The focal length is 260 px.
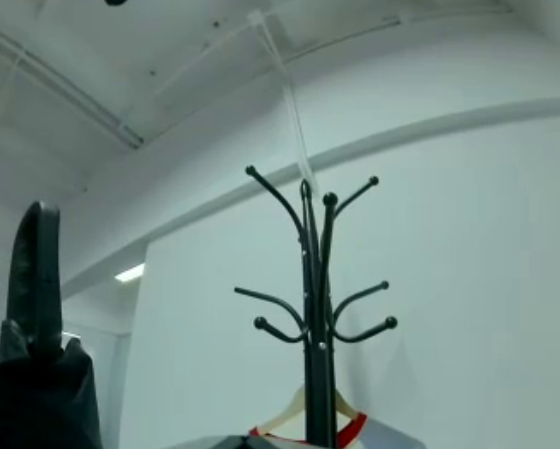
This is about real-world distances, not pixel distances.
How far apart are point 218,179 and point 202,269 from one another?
56.6cm

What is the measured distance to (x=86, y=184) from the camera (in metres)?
3.078

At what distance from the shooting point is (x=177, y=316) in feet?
3.611

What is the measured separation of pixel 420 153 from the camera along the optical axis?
1020mm

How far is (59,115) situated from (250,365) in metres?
3.260

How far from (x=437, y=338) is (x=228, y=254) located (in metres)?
0.889

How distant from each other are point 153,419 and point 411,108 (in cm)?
176.4

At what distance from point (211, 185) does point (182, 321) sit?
78.5 cm

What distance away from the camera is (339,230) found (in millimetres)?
967

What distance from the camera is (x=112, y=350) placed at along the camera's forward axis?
11.071ft

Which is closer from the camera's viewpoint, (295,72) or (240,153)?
(240,153)

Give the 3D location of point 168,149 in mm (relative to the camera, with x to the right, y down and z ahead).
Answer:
(-928, -677, 2162)

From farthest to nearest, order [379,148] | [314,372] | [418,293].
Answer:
[379,148] → [418,293] → [314,372]

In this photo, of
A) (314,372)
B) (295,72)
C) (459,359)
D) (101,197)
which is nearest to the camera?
(314,372)

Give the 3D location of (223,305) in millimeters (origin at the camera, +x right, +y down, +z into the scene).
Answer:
(-233, 330, 1011)

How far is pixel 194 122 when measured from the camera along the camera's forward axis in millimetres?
2193

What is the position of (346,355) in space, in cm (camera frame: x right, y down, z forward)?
(20.8, 37.3, 68.8)

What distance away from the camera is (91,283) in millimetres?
2075

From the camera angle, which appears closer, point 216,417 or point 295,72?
point 216,417

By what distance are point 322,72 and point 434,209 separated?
1.205m

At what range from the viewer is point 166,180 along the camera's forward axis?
1.853m

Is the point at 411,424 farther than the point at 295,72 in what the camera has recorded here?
No

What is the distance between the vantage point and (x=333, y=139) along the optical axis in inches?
47.52
